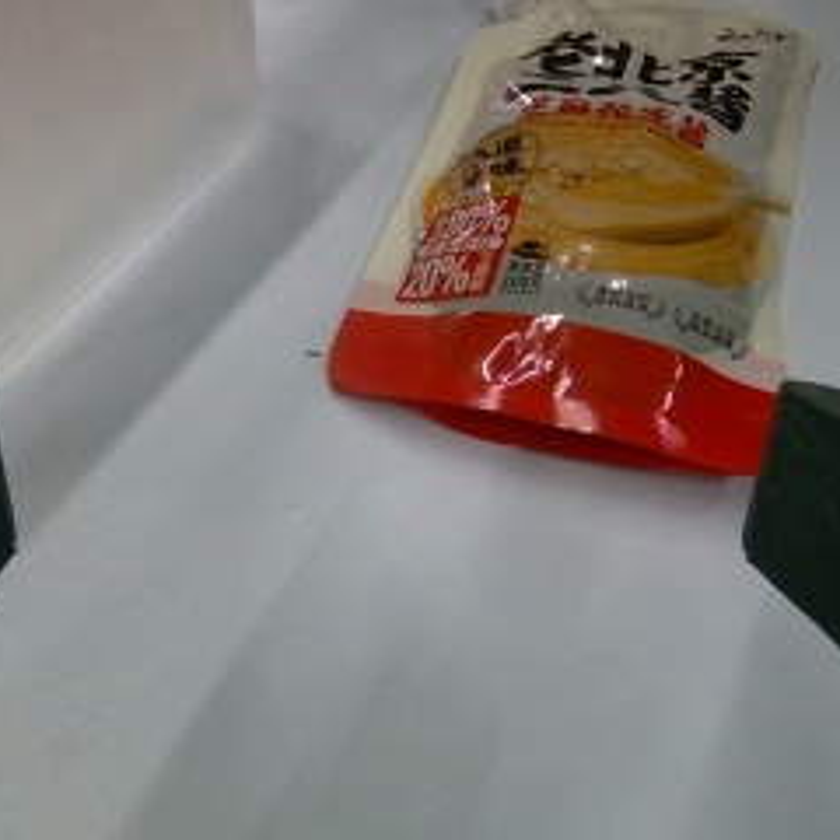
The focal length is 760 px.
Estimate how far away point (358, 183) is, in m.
0.208
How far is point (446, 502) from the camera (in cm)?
15.4
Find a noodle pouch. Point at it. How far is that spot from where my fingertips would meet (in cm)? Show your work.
Where the fingertips would meet: pixel (393, 433), depth ≈ 11.2 cm
Noodle pouch: pixel (565, 306), depth ≈ 15.3 cm
Ahead = object depth − fingertip depth = 15.3 − 11.2 = 4.1 cm
Right of the fingertips ≈ 3.8 cm
Down from the fingertips ≈ -2.5 cm
Straight-line distance = √(ahead² + right² + down²) = √(4.1² + 3.8² + (-2.5)²) = 6.1 cm
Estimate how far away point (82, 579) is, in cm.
15.4
